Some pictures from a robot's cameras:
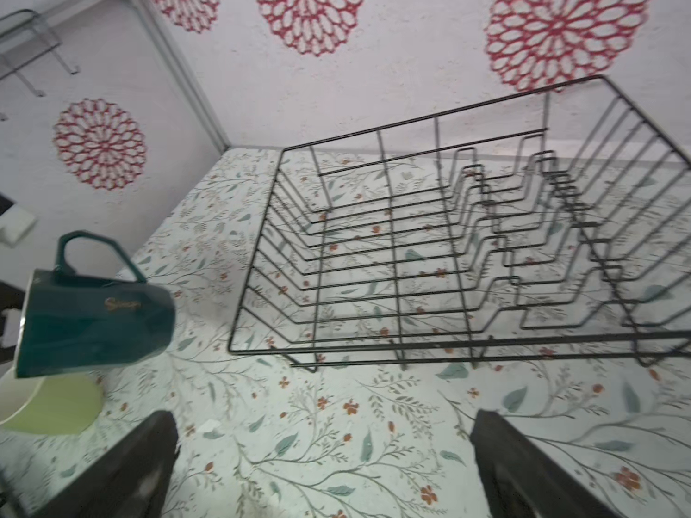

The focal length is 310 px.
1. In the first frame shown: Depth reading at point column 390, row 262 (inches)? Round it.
Around 18 inches.
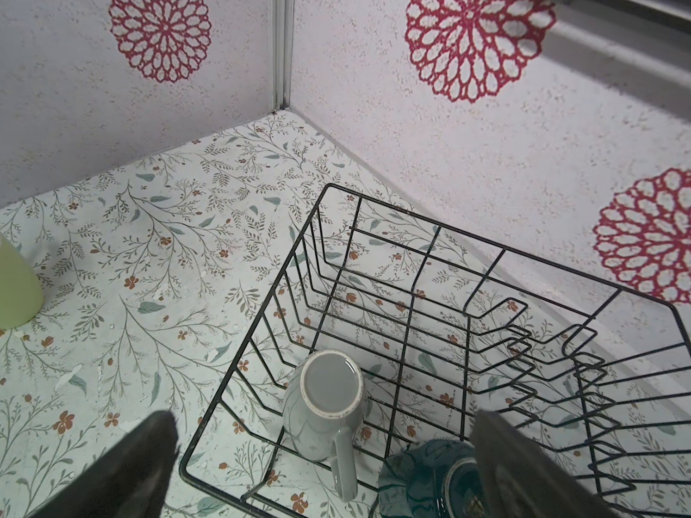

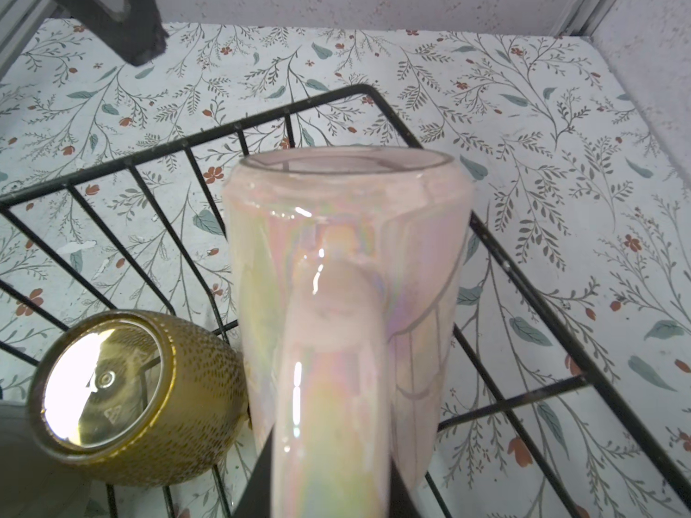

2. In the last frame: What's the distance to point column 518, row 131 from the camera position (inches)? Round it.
Looks like 13 inches.
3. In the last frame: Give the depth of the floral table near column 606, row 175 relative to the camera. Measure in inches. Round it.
I'd say 13 inches.
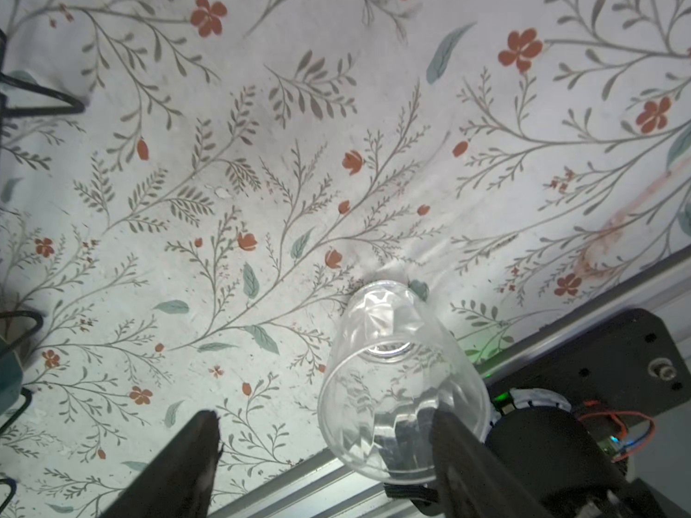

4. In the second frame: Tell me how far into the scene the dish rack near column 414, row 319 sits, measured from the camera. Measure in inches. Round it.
Roughly 18 inches.
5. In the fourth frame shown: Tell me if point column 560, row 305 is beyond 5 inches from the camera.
Yes.
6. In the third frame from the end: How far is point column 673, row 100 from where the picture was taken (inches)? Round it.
It's about 14 inches away.
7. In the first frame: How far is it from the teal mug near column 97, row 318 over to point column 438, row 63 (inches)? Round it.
I get 22 inches.
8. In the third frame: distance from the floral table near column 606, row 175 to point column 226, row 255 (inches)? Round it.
My estimate is 14 inches.
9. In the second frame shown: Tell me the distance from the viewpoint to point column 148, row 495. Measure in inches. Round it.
Point column 148, row 495 sits about 3 inches away.
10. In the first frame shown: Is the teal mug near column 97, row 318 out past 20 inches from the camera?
No.
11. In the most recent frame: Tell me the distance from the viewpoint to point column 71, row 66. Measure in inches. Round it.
I'd say 7 inches.
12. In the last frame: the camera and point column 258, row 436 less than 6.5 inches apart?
No.
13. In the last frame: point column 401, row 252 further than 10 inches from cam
No.
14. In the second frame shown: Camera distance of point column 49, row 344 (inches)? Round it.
That's 14 inches.
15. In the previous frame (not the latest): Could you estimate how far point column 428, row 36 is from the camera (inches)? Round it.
I'd say 16 inches.
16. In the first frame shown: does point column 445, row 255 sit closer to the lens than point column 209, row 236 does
Yes.
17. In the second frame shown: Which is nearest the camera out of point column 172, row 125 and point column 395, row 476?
Looks like point column 395, row 476.
